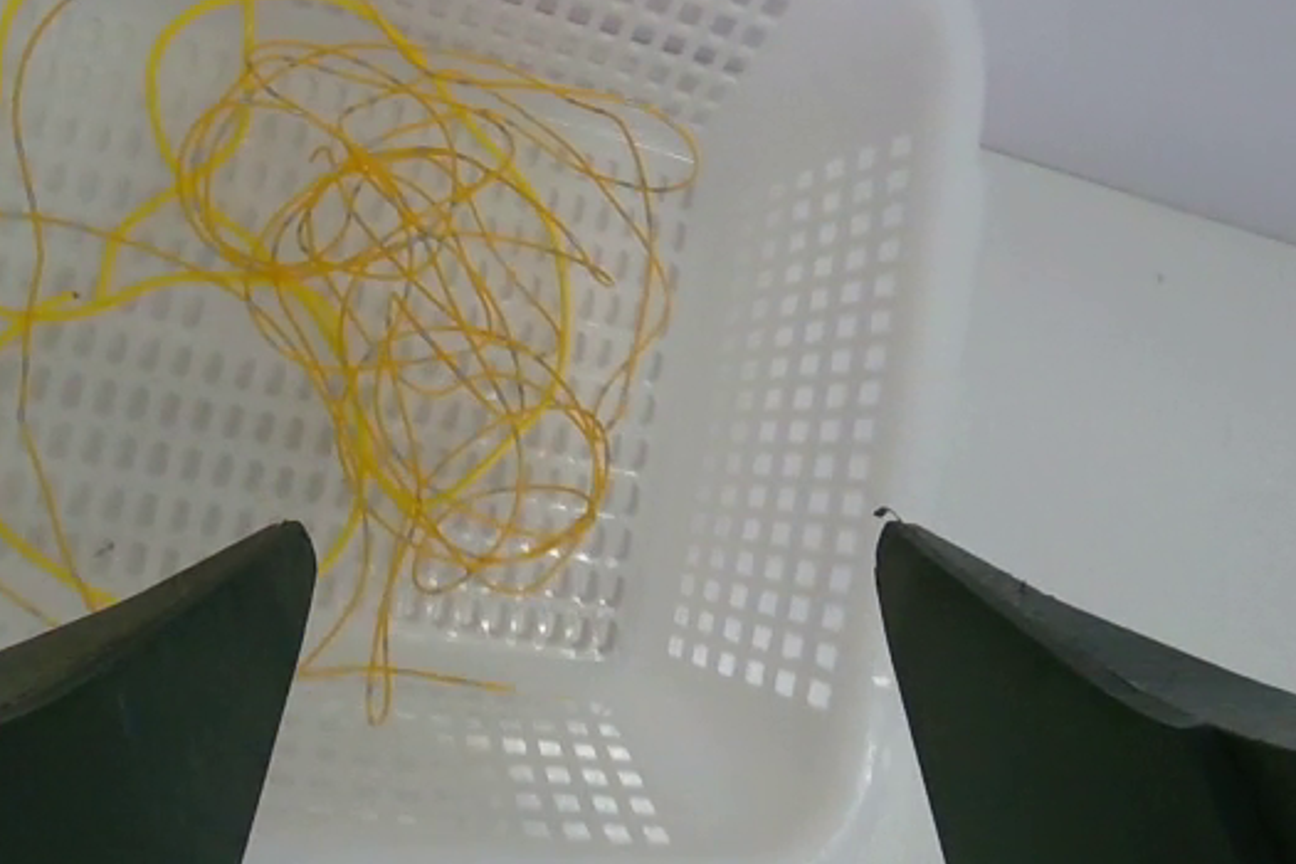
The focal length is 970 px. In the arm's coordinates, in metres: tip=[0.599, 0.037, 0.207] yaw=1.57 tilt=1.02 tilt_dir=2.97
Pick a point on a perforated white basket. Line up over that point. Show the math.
Perforated white basket: at (680, 741)
Where the gripper would land: (459, 545)
Gap right in the image: about 0.064 m
Gap up in the image: about -0.059 m
Image right, in the arm's axes = (cos(yaw), sin(yaw)) = (cos(1.57), sin(1.57)) = (0.001, 1.000)
Image up, in the arm's axes = (-sin(yaw), cos(yaw)) = (-1.000, 0.001)
Move = gap right * image right + gap up * image up = 0.064 * (0.001, 1.000) + (-0.059) * (-1.000, 0.001) = (0.059, 0.064) m
Goal = tip + move = (0.599, 0.037) + (0.059, 0.064) = (0.658, 0.101) m
Length of the move = sqrt(0.059^2 + 0.064^2) = 0.087 m
Lined up already (within 0.02 m)? 0.087 >= 0.02, so no
